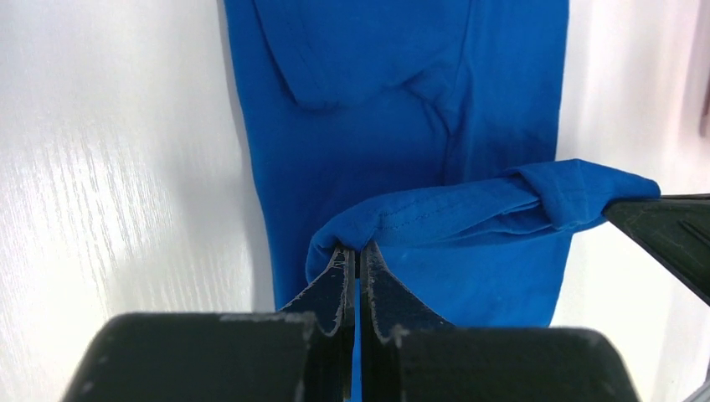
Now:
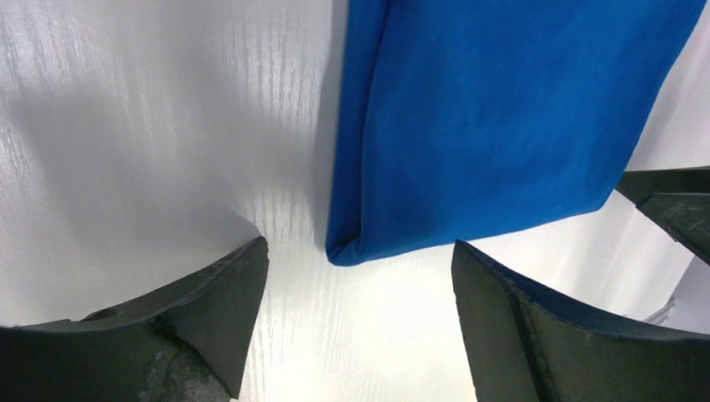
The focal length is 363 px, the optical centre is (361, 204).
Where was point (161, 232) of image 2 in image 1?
out of view
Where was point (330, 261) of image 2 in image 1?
out of view
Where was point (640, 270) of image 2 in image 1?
[650, 361]
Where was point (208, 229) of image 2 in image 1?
out of view
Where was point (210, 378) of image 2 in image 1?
on the gripper
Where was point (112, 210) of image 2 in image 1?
out of view
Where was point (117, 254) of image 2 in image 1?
out of view
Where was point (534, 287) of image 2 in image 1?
on the gripper
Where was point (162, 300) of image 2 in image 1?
on the gripper
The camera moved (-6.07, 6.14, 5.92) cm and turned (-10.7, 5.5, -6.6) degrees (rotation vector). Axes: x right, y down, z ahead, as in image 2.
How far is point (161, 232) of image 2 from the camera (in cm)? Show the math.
Same point in image 1: out of view, so can't triangulate
Depth by eye ~ 12.9 cm
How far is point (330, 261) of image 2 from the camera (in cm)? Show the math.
Same point in image 1: out of view, so can't triangulate
Depth by eye ~ 17.1 cm
